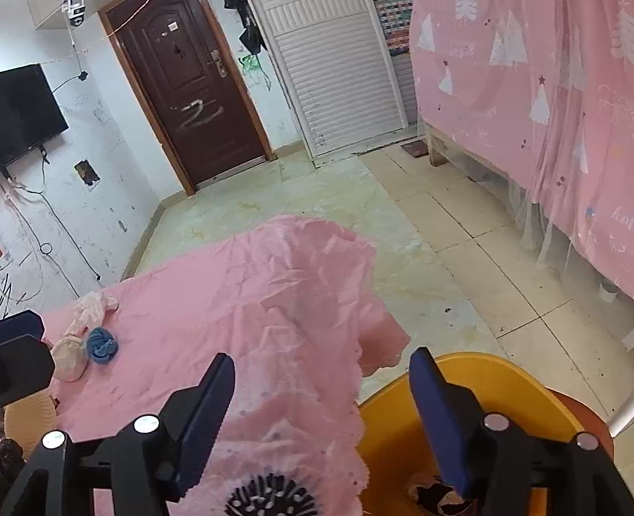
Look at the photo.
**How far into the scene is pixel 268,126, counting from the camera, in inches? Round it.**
112 in.

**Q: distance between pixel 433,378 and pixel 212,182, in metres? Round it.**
3.24 m.

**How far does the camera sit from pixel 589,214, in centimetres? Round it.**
77 cm.

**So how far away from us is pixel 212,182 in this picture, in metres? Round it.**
3.06 m.

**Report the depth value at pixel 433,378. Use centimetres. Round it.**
10 cm.

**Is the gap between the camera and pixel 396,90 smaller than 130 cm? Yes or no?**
No.

